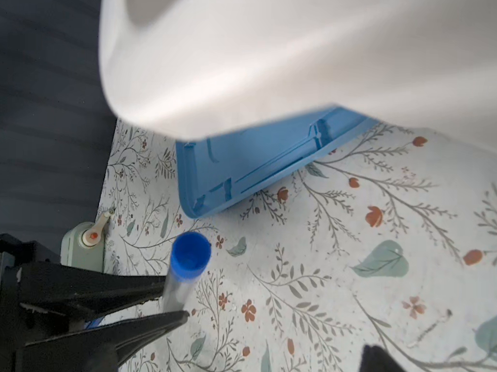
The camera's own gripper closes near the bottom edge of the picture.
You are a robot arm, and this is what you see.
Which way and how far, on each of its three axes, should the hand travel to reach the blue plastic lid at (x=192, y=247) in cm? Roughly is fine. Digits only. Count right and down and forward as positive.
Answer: -2, -1, +4
